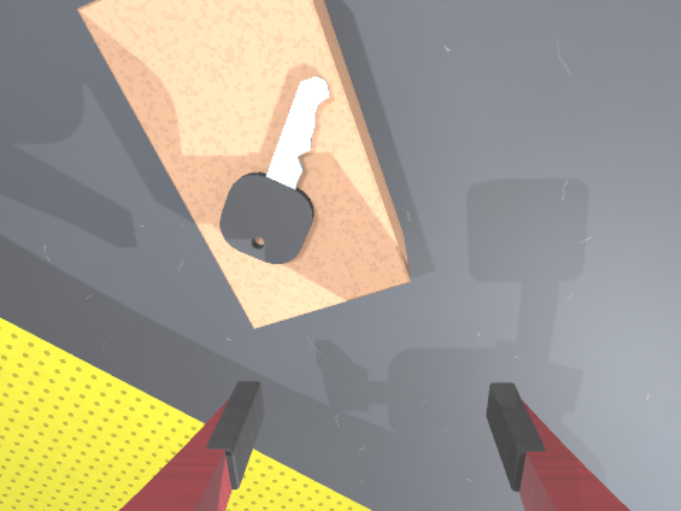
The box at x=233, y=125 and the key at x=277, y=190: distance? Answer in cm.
2.1 cm.

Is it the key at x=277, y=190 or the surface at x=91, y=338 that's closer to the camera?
The key at x=277, y=190.

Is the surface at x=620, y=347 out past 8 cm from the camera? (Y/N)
Y.

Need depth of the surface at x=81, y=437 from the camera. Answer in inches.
58.9 in.

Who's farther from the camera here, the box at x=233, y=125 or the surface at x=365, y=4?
The surface at x=365, y=4.

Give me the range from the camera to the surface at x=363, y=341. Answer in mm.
194 mm.

